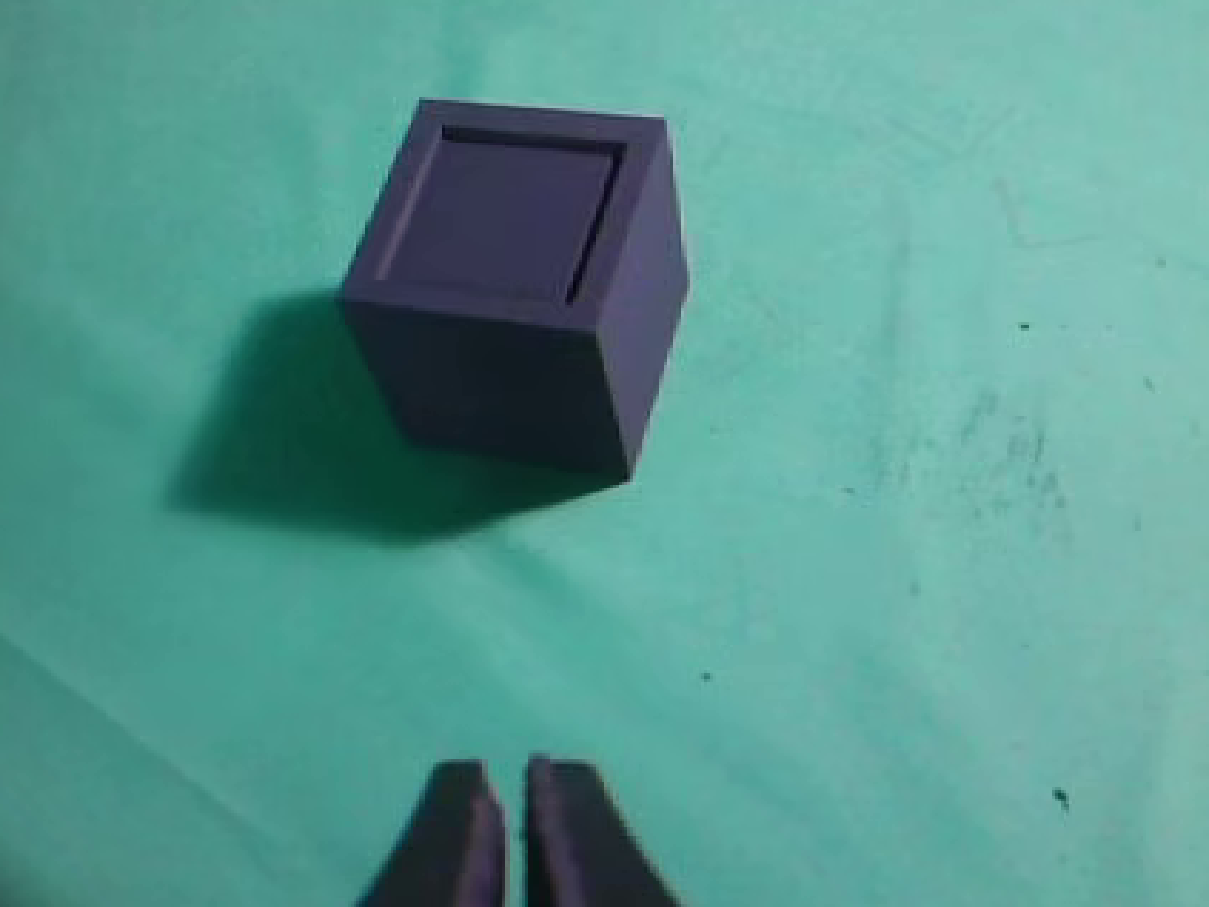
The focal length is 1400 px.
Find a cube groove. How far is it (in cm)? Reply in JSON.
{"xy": [506, 218], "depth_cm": 40.8}
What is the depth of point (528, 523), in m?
0.45
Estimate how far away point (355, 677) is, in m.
0.43
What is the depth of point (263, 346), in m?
0.51
